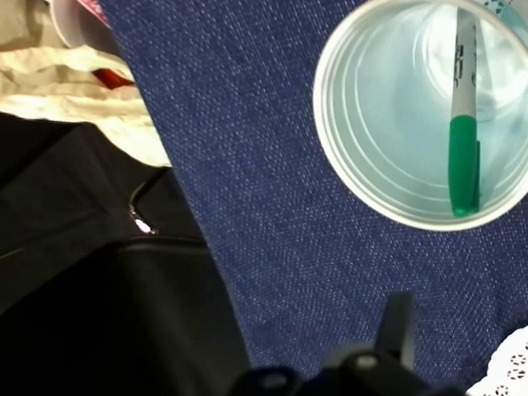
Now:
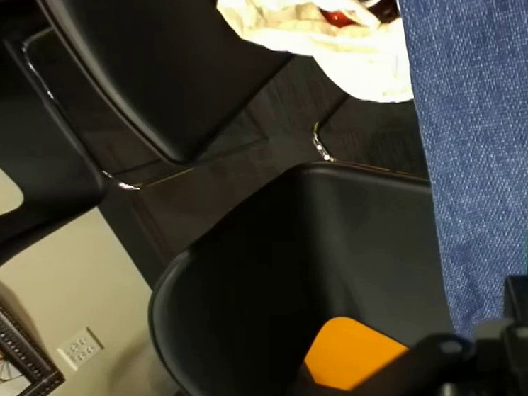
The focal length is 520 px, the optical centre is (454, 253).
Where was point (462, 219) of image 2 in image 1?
[257, 297]
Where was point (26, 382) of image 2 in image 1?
out of view
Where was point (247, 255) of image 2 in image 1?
[50, 355]
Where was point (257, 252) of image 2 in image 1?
[65, 350]
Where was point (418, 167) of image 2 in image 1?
hidden
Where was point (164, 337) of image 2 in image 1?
out of view
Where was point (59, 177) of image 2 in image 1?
out of view
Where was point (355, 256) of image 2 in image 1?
[198, 337]
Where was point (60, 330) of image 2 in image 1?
out of view
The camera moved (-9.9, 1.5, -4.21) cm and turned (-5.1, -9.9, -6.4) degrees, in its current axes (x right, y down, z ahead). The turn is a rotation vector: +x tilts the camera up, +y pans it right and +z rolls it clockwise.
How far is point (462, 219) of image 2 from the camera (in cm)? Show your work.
Match in image 1: (257, 297)
Lens distortion: small
With the camera's turn undone = (257, 297) rotated by (5.1, 9.9, 6.4) degrees = (354, 233)
Shift in x = 354 − 462 = -108 px
Pixels from centre = 354 − 454 = -100 px
Depth = (focal length × move right − pixels from centre × move ahead) / shift = (520 × (-9.9) − (-100) × (-4.21)) / (-108) = (-5148 − 421) / (-108) = -5569 / (-108) = 51.6 cm
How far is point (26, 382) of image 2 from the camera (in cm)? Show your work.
Match in image 1: out of view, so can't triangulate
Estimated depth ≈ 177.1 cm
